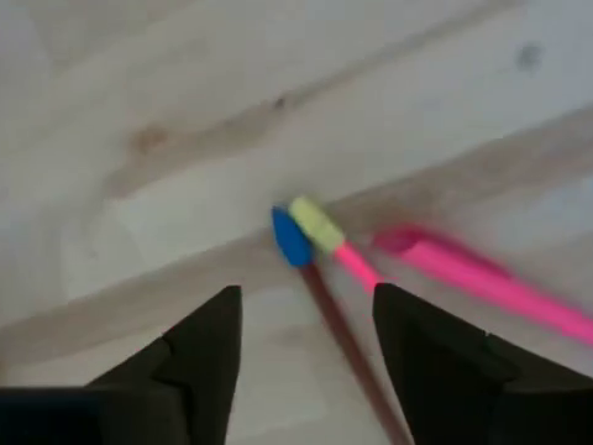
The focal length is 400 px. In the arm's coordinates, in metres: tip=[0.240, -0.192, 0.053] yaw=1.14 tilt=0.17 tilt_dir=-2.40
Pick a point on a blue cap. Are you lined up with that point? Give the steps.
Blue cap: at (292, 237)
Going straight down, the gripper lands at: (316, 235)
Offset right in the picture ≈ -0.009 m
Offset up in the picture ≈ -0.002 m
Picture right, in the arm's axes = (cos(yaw), sin(yaw)) = (cos(1.14), sin(1.14)) = (0.418, 0.909)
Picture up, in the arm's axes = (-sin(yaw), cos(yaw)) = (-0.909, 0.418)
Move = offset right · picture right + offset up · picture up = -0.009 · (0.418, 0.909) + (-0.002) · (-0.909, 0.418) = (-0.002, -0.009) m
Target = tip + move = (0.240, -0.192) + (-0.002, -0.009) = (0.238, -0.201) m
Length of the move = √((-0.002)² + (-0.009)²) = 0.009 m
Lined up (within 0.02 m)? 0.009 < 0.02, so yes
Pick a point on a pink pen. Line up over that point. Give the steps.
Pink pen: at (512, 294)
Going straight down, the gripper lands at: (316, 235)
Offset right in the picture ≈ 0.076 m
Offset up in the picture ≈ -0.019 m
Picture right, in the arm's axes = (cos(yaw), sin(yaw)) = (cos(1.14), sin(1.14)) = (0.418, 0.909)
Picture up, in the arm's axes = (-sin(yaw), cos(yaw)) = (-0.909, 0.418)
Move = offset right · picture right + offset up · picture up = 0.076 · (0.418, 0.909) + (-0.019) · (-0.909, 0.418) = (0.049, 0.061) m
Target = tip + move = (0.240, -0.192) + (0.049, 0.061) = (0.289, -0.131) m
Length of the move = √(0.049² + 0.061²) = 0.078 m
Lined up to begin with (within 0.02 m)? 0.078 ≥ 0.02, so no
